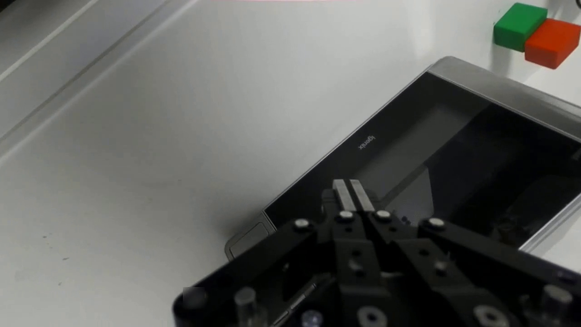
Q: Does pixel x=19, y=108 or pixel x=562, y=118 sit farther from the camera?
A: Pixel x=562, y=118 is the more distant one.
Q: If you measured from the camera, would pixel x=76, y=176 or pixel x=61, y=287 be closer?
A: Pixel x=76, y=176 is closer to the camera.
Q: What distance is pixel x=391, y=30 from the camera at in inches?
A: Roughly 16 inches from the viewpoint.
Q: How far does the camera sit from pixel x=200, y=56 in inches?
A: It's about 12 inches away.
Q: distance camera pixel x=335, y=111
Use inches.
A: Maybe 17 inches.
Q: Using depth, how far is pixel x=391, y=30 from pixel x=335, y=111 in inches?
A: Roughly 5 inches in a straight line.
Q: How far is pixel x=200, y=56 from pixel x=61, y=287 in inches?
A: Approximately 12 inches.
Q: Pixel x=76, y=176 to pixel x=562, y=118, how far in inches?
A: Around 20 inches.
